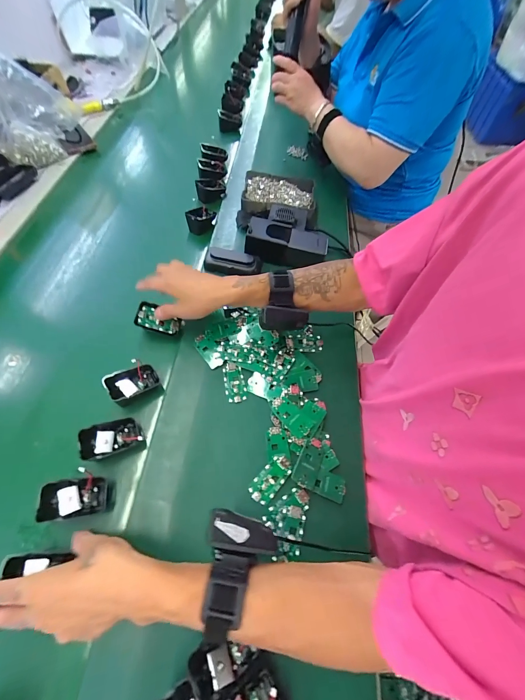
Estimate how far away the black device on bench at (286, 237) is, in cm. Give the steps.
Edge pixels: (245, 237), (328, 238)
Physical size ≈ 16.6 cm
Size in the image = √((328 - 245)² + (238 - 237)²) = 83 px
Focal length ≈ 280 px
Depth = focal length · physical size / size in the image = 280 · 16.6 / 83 = 56.0 cm
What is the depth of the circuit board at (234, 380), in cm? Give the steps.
Edge pixels: (231, 362), (236, 403)
Physical size ≈ 6.5 cm
Size in the image = √((236 - 231)² + (403 - 362)²) = 41 px
Depth = focal length · physical size / size in the image = 280 · 6.5 / 41 = 44.4 cm
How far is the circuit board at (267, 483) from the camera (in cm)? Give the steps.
Edge pixels: (286, 457), (254, 501)
Physical size ≈ 7.1 cm
Size in the image = √((286 - 254)² + (501 - 457)²) = 54 px
Depth = focal length · physical size / size in the image = 280 · 7.1 / 54 = 36.8 cm
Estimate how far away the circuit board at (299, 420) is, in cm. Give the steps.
Edge pixels: (271, 411), (326, 411)
Physical size ≈ 8.0 cm
Size in the image = 326 - 271 = 55 px
Depth = focal length · physical size / size in the image = 280 · 8.0 / 55 = 40.7 cm
